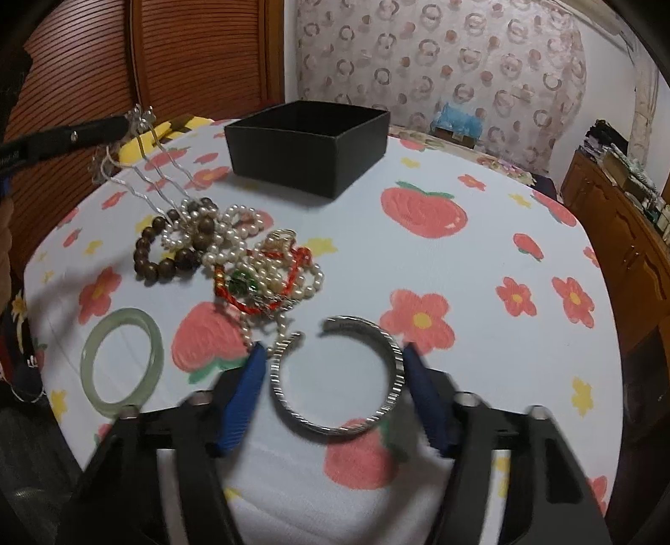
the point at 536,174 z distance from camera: 102.6 centimeters.
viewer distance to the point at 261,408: 10.7 centimeters.
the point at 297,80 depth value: 186.6 centimeters.
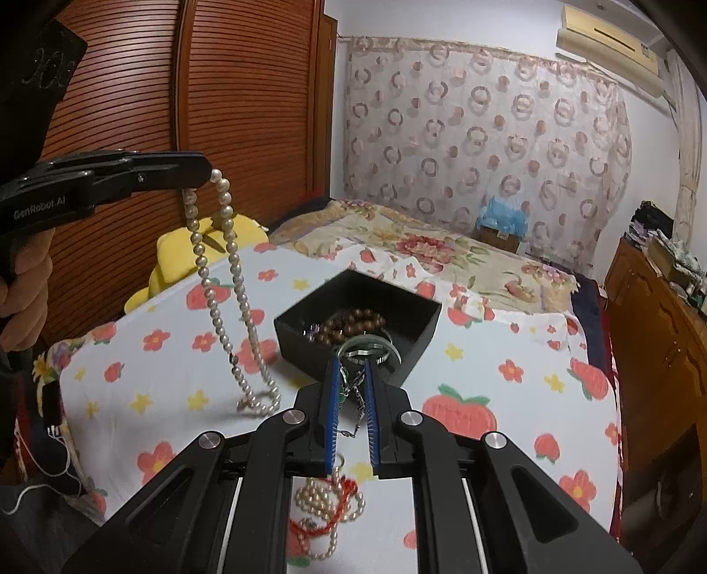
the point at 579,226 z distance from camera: 139.3 centimeters.
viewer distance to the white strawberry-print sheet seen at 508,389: 25.7 centimeters.
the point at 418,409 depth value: 24.4 centimeters.
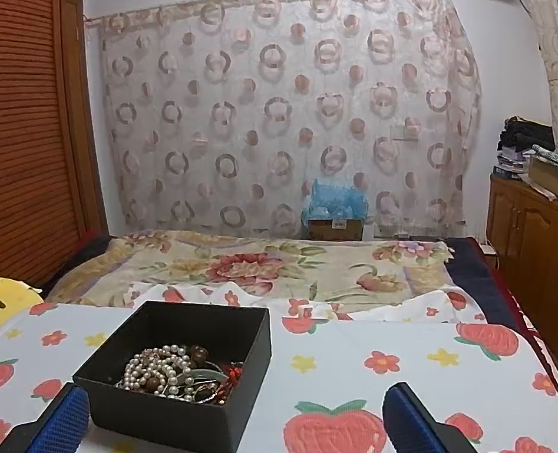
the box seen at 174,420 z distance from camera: 21.4 centimeters.
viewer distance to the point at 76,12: 180.2 centimeters.
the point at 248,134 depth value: 211.3 centimeters.
